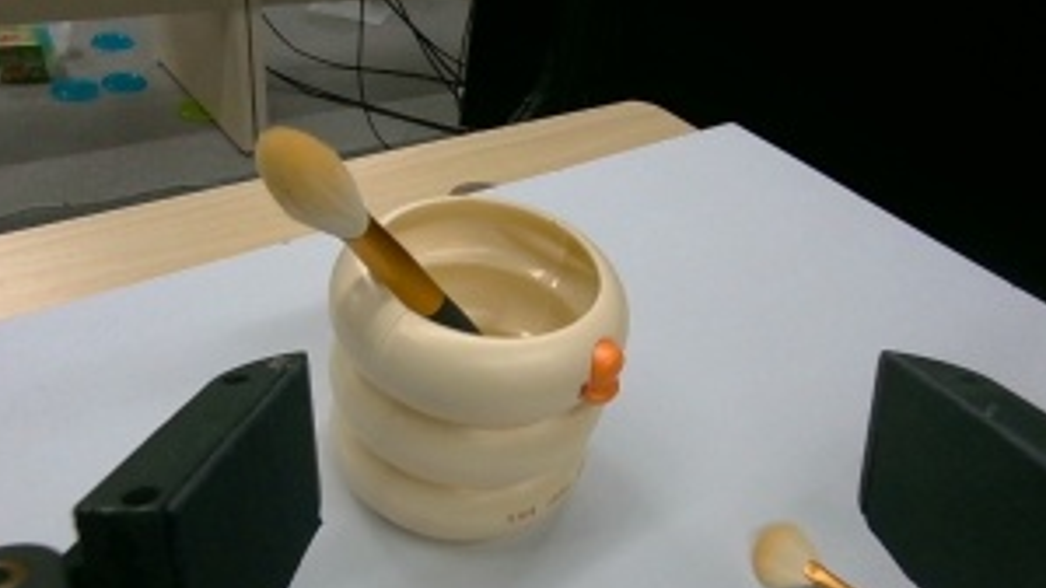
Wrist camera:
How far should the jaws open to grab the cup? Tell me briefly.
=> I'd put it at 10.1 centimeters.
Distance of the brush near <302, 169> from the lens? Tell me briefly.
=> Close to 19.4 centimeters.
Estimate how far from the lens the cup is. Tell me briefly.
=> That's 23.5 centimeters.
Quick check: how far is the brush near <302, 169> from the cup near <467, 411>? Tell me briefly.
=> Around 8.6 centimeters.
